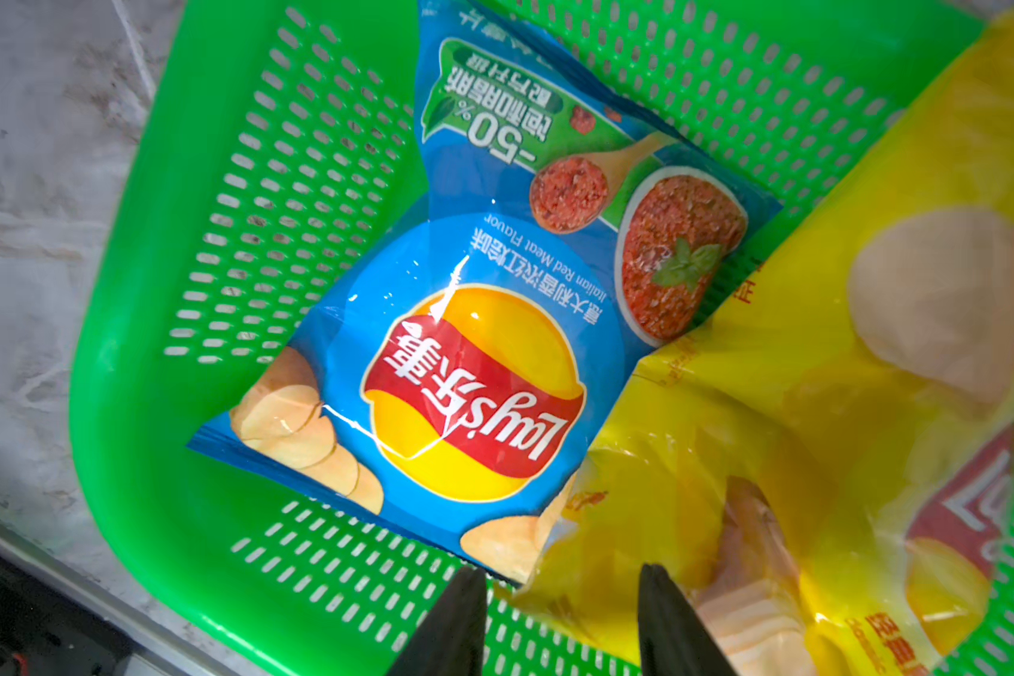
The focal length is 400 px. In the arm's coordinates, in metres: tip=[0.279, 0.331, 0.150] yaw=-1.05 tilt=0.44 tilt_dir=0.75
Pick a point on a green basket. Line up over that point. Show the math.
Green basket: pixel (146, 386)
Going straight down, the gripper lands at: (570, 546)
Offset right in the image ≈ -0.157 m
Offset up in the image ≈ 0.037 m
Image right, in the arm's axes = (cos(yaw), sin(yaw)) = (cos(-1.05), sin(-1.05)) = (0.498, -0.867)
Image up, in the arm's axes = (-sin(yaw), cos(yaw)) = (0.867, 0.498)
Move = offset right × image right + offset up × image up = -0.157 × (0.498, -0.867) + 0.037 × (0.867, 0.498) = (-0.046, 0.155) m
New position = tip + move = (0.279, 0.331) + (-0.046, 0.155) = (0.233, 0.486) m
Length of the move = √((-0.046)² + 0.155²) = 0.162 m
Lined up before the move (within 0.02 m)? 0.162 ≥ 0.02, so no
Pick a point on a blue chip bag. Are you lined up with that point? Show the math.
Blue chip bag: pixel (468, 349)
Going straight down, the gripper lands at: (570, 546)
Offset right in the image ≈ -0.037 m
Offset up in the image ≈ 0.051 m
Image right, in the arm's axes = (cos(yaw), sin(yaw)) = (cos(-1.05), sin(-1.05)) = (0.498, -0.867)
Image up, in the arm's axes = (-sin(yaw), cos(yaw)) = (0.867, 0.498)
Move = offset right × image right + offset up × image up = -0.037 × (0.498, -0.867) + 0.051 × (0.867, 0.498) = (0.026, 0.057) m
New position = tip + move = (0.279, 0.331) + (0.026, 0.057) = (0.305, 0.388) m
Length of the move = √(0.026² + 0.057²) = 0.063 m
Lined up (within 0.02 m)? 0.063 ≥ 0.02, so no
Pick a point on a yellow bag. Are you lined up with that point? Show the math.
Yellow bag: pixel (836, 404)
Going straight down, the gripper lands at: (570, 546)
Offset right in the image ≈ 0.078 m
Offset up in the image ≈ 0.038 m
Image right, in the arm's axes = (cos(yaw), sin(yaw)) = (cos(-1.05), sin(-1.05)) = (0.498, -0.867)
Image up, in the arm's axes = (-sin(yaw), cos(yaw)) = (0.867, 0.498)
Move = offset right × image right + offset up × image up = 0.078 × (0.498, -0.867) + 0.038 × (0.867, 0.498) = (0.072, -0.049) m
New position = tip + move = (0.279, 0.331) + (0.072, -0.049) = (0.351, 0.282) m
Length of the move = √(0.072² + (-0.049)²) = 0.087 m
Lined up (within 0.02 m)? 0.087 ≥ 0.02, so no
